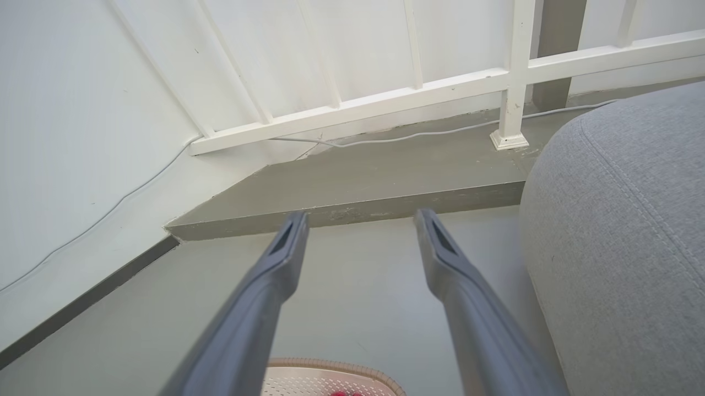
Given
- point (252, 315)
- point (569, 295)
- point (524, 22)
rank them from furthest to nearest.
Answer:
1. point (524, 22)
2. point (569, 295)
3. point (252, 315)

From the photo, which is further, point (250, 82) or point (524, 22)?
point (250, 82)

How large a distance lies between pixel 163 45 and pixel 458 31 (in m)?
0.771

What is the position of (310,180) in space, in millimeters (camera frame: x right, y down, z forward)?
(-123, -51, 799)

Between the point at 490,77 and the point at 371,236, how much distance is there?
1.441 ft

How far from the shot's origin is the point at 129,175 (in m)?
0.716

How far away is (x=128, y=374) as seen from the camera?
56.7 cm

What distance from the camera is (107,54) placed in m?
0.594

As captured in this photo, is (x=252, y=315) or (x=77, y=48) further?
(x=77, y=48)

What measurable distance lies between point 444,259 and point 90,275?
3.486ft

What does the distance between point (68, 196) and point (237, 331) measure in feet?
2.995

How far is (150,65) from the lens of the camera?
65.2 cm

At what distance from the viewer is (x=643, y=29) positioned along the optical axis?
49.5cm

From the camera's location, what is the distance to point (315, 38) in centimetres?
55.9

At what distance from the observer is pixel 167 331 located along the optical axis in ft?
2.050

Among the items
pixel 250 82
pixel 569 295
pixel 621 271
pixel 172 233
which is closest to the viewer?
pixel 621 271

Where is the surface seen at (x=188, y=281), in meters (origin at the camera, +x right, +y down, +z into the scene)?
(-0.450, 0.233, 0.730)

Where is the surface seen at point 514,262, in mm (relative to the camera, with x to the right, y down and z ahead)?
(314, 126, 513)

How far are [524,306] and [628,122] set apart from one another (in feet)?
1.086

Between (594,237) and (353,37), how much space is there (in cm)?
76.6

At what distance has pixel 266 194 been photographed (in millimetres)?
806

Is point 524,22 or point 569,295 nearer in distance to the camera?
point 569,295

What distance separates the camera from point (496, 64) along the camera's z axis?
2.530 feet
